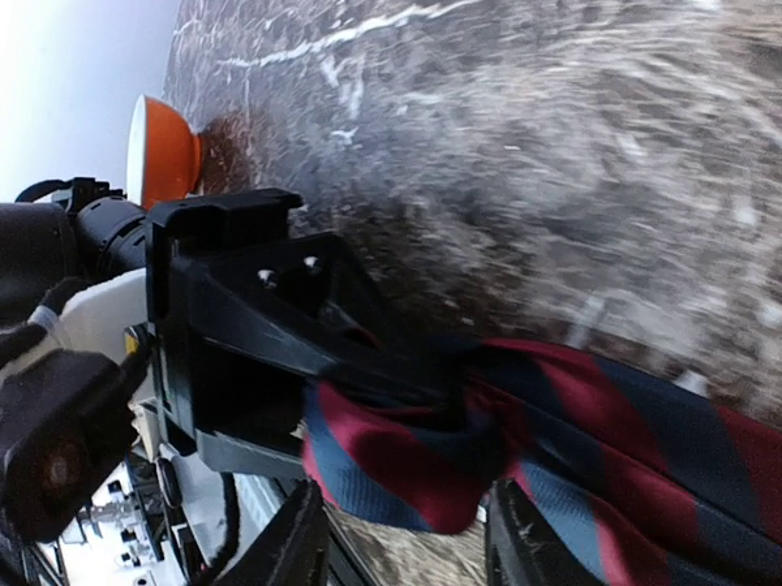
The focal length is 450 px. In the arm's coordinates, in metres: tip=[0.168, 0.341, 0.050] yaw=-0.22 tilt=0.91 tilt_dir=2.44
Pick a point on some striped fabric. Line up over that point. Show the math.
Striped fabric: at (658, 485)
Going straight down, the gripper lands at: (468, 469)
Gap right in the image ≈ 0.045 m
Gap up in the image ≈ 0.003 m
Image right, in the arm's axes = (cos(yaw), sin(yaw)) = (cos(-0.22), sin(-0.22)) = (0.976, -0.218)
Image up, in the arm's axes = (-sin(yaw), cos(yaw)) = (0.218, 0.976)
Move = gap right × image right + gap up × image up = 0.045 × (0.976, -0.218) + 0.003 × (0.218, 0.976) = (0.045, -0.007) m
Goal = tip + move = (0.168, 0.341) + (0.045, -0.007) = (0.213, 0.334) m
Length of the move = √(0.045² + (-0.007)²) = 0.046 m
Already lined up (within 0.02 m)? 0.046 ≥ 0.02, so no
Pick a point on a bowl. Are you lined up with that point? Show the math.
Bowl: at (163, 146)
Going straight down, the gripper lands at: (468, 469)
Gap right in the image ≈ -0.296 m
Gap up in the image ≈ 0.140 m
Image right, in the arm's axes = (cos(yaw), sin(yaw)) = (cos(-0.22), sin(-0.22)) = (0.976, -0.218)
Image up, in the arm's axes = (-sin(yaw), cos(yaw)) = (0.218, 0.976)
Move = gap right × image right + gap up × image up = -0.296 × (0.976, -0.218) + 0.140 × (0.218, 0.976) = (-0.258, 0.201) m
Goal = tip + move = (0.168, 0.341) + (-0.258, 0.201) = (-0.090, 0.542) m
Length of the move = √((-0.258)² + 0.201²) = 0.327 m
Lined up (within 0.02 m)? 0.327 ≥ 0.02, so no
